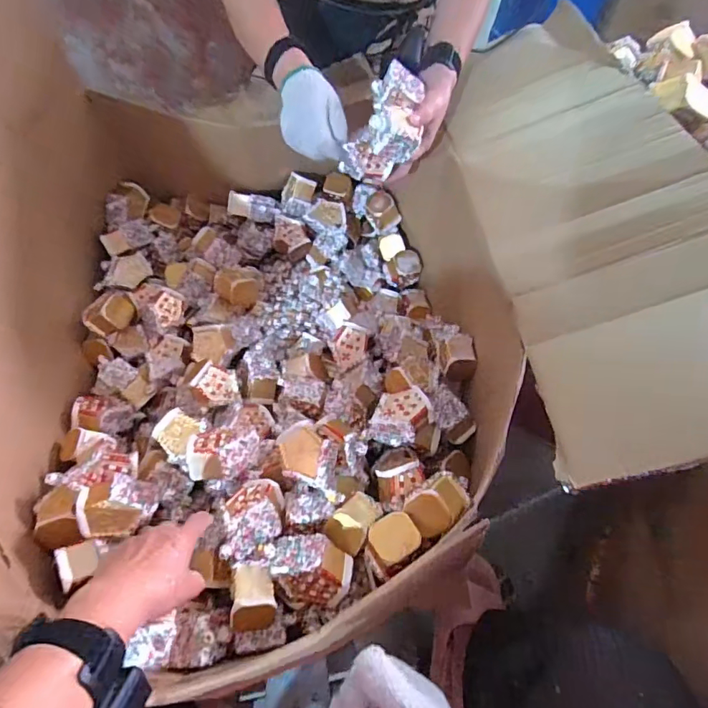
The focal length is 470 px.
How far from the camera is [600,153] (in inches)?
26.88

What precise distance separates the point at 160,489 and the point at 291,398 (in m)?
0.211

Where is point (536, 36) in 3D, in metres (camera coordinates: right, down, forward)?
(0.327, -0.569, 0.851)

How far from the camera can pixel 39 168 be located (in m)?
0.766

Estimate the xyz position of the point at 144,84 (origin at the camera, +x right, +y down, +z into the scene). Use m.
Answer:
(-0.668, -0.859, 1.512)

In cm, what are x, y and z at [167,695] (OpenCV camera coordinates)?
(-15.7, 28.7, 39.9)

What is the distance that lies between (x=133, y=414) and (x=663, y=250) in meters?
0.799

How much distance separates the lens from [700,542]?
19.28 inches

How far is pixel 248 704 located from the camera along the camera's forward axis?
73.9cm

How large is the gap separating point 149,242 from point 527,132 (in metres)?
0.710

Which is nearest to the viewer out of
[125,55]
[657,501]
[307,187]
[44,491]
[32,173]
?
[657,501]

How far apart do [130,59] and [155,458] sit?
139.6 cm

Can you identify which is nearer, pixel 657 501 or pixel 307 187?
pixel 657 501

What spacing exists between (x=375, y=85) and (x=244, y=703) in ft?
3.148

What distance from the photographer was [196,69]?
1492 millimetres

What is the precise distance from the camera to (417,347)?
0.800 metres

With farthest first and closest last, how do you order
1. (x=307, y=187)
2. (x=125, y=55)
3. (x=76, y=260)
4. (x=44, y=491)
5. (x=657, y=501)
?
(x=125, y=55)
(x=307, y=187)
(x=76, y=260)
(x=44, y=491)
(x=657, y=501)

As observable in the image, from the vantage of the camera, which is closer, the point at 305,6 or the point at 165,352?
the point at 165,352

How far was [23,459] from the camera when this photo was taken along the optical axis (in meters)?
0.631

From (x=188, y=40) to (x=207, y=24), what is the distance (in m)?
0.078

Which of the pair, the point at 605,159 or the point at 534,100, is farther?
the point at 534,100

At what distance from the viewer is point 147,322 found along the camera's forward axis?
803 millimetres

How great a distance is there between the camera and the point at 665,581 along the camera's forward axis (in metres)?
0.534
